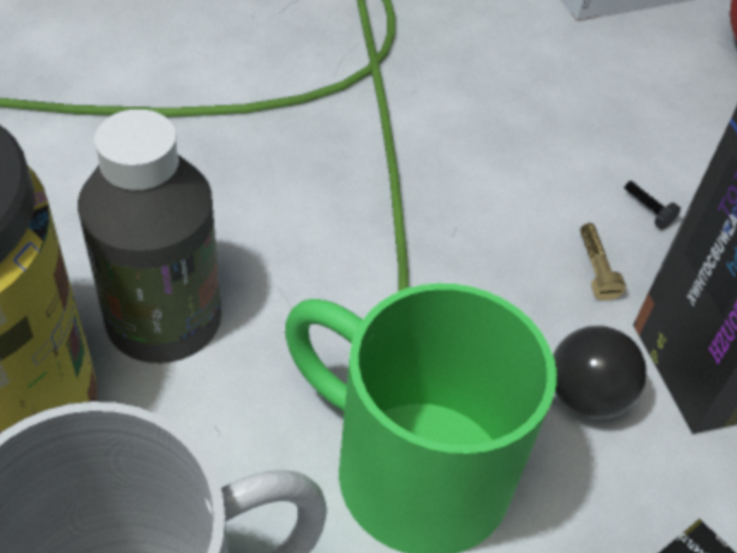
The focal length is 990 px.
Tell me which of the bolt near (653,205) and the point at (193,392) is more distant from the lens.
bolt near (653,205)

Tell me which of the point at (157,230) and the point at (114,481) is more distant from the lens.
point at (157,230)

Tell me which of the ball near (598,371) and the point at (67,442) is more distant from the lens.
ball near (598,371)

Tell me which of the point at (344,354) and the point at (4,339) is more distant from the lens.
point at (344,354)

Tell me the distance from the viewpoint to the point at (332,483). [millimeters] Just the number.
405

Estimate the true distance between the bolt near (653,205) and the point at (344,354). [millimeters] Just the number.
179

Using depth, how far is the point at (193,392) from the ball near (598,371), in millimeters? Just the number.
171

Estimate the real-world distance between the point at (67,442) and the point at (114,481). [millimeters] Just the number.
31

